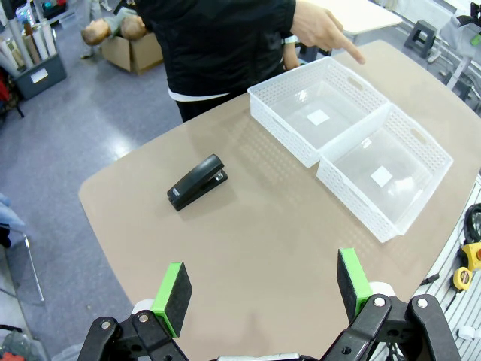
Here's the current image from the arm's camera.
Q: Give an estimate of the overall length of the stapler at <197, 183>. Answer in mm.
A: 116
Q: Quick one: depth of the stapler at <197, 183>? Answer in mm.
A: 476
